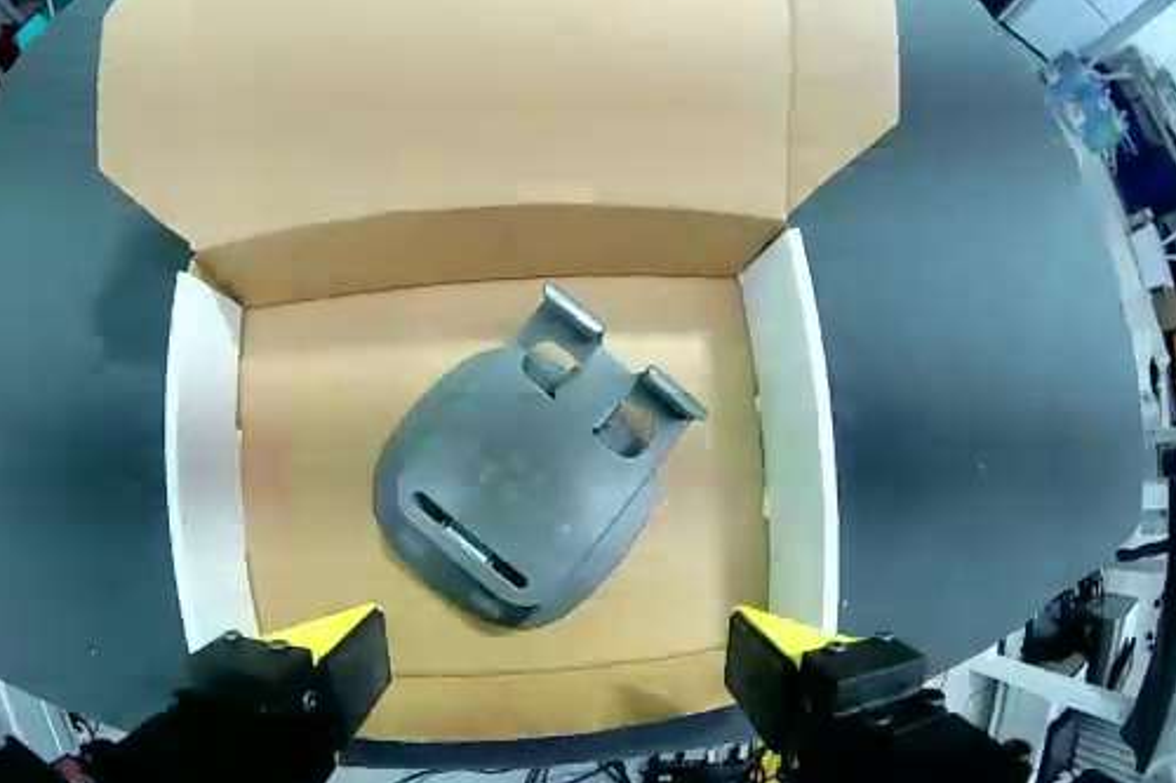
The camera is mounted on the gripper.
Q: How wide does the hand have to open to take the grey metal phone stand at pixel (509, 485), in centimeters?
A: I'd put it at 7.6 centimeters.
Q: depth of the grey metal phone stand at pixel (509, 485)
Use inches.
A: Depth: 5.4 inches.
